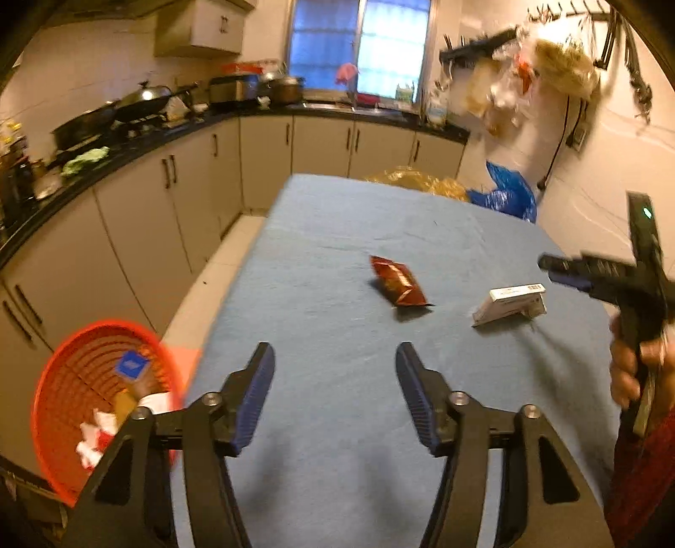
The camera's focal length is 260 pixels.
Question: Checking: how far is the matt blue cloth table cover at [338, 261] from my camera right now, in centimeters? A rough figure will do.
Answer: 32 centimeters.

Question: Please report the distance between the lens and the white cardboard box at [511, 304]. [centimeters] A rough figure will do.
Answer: Looks like 25 centimeters.

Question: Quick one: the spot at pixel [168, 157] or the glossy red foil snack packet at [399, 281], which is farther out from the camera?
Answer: It would be the spot at pixel [168, 157].

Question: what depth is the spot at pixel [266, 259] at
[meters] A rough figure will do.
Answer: 0.31 meters, roughly.

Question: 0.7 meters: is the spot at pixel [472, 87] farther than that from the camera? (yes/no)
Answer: Yes

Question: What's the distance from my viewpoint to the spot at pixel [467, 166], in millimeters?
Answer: 1309 millimeters.

